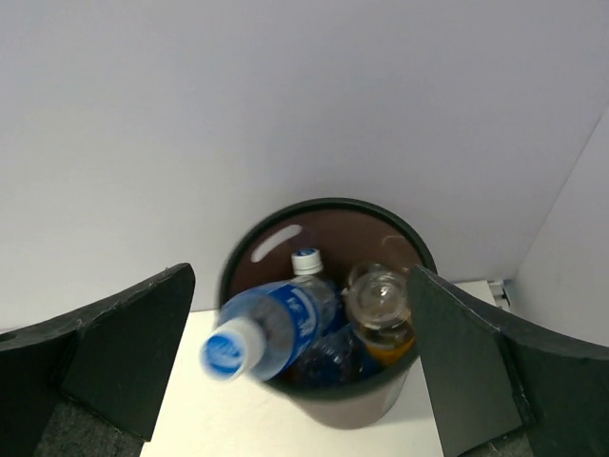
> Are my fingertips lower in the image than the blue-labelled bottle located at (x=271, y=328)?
No.
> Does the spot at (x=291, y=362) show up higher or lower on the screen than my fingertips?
The spot at (x=291, y=362) is lower in the photo.
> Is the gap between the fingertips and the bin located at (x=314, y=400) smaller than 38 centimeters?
Yes
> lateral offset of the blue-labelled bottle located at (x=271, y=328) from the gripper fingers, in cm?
I'd say 2.0 centimeters to the left.
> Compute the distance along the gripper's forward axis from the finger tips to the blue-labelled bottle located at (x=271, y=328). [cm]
Estimated 1.9 centimeters.
